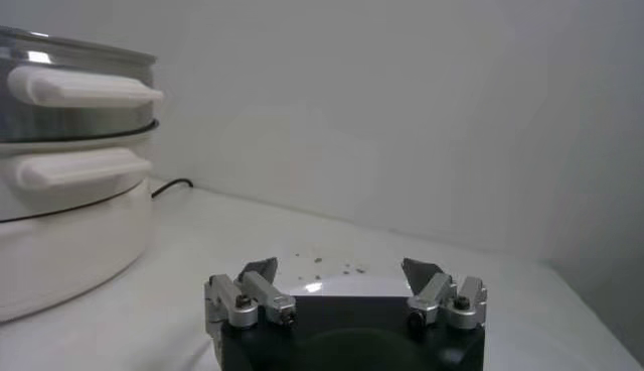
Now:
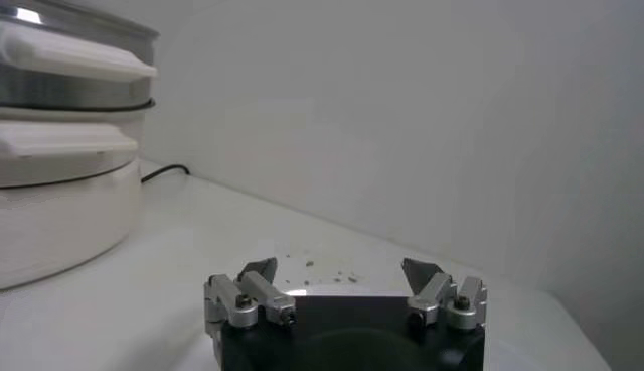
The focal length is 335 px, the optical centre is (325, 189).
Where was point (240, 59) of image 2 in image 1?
[232, 72]
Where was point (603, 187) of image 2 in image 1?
[588, 160]
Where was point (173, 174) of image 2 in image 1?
[178, 188]
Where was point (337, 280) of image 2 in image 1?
[346, 273]
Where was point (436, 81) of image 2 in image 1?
[421, 75]
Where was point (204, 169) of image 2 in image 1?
[209, 181]
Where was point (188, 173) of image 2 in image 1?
[192, 186]
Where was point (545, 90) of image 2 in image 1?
[525, 74]
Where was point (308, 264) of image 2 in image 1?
[316, 260]
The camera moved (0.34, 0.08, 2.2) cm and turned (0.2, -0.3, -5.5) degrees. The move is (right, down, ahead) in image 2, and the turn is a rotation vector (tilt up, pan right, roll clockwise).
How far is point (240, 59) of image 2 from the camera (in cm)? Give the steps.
In image 1: (232, 72)
Lens distortion: small
Corrected for the turn = (232, 72) rotated by (-0.2, 0.3, 5.5) degrees = (246, 65)
Parallax in x = 246 − 240 = 6 px, too small to triangulate
Depth ≈ 54.5 cm
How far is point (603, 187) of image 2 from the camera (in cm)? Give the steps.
In image 1: (588, 160)
Lens distortion: small
Corrected for the turn = (588, 160) rotated by (-0.2, 0.3, 5.5) degrees = (592, 187)
Parallax in x = 592 − 603 = -11 px
Pixels from centre = 592 − 325 = 267 px
Depth = (focal length × move right − pixels from centre × move ahead) / parallax = (335 × 0.34 − 267 × 2.2) / (-11) = (113.9 − 587.4) / (-11) = -473.5 / (-11) = 43.0 cm
